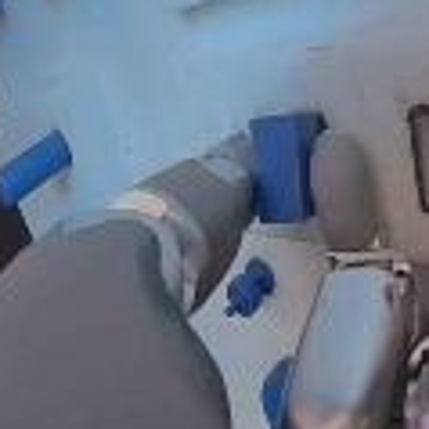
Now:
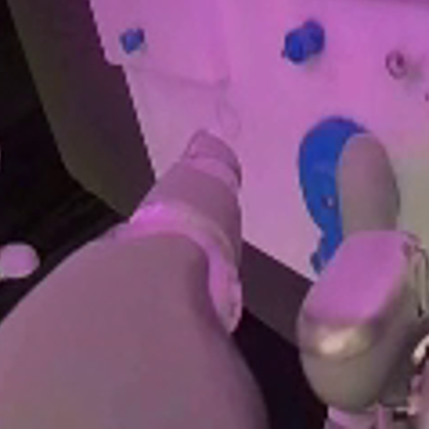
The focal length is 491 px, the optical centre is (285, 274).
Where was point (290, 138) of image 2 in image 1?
[248, 383]
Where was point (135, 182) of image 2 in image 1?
hidden
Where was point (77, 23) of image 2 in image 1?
[16, 225]
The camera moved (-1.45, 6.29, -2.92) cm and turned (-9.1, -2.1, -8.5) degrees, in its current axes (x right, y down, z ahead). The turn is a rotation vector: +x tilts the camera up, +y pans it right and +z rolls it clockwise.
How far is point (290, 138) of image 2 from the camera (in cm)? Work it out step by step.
Same point in image 1: (248, 383)
Lens distortion: too large to triangulate
Depth ≈ 28.3 cm
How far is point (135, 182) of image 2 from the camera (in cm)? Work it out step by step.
Same point in image 1: hidden, so can't triangulate
Depth ≈ 51.6 cm
